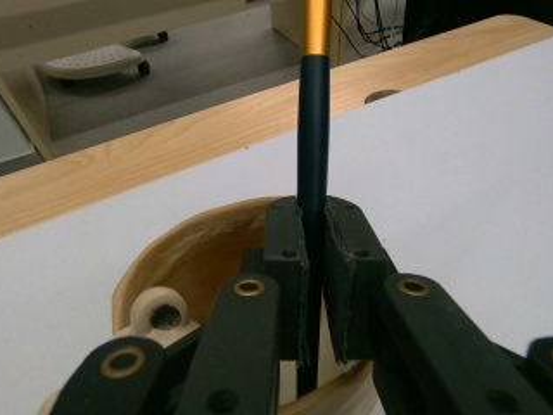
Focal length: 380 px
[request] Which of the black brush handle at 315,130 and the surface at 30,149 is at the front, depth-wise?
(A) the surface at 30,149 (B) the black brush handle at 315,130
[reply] B
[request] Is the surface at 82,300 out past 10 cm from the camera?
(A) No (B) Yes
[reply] B
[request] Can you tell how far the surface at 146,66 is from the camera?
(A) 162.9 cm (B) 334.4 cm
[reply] A
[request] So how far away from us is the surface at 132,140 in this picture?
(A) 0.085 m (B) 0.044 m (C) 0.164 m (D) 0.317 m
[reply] D
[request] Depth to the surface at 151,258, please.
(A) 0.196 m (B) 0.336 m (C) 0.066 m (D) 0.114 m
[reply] D
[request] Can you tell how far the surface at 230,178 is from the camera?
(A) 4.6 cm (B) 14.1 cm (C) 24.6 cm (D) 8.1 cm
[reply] C
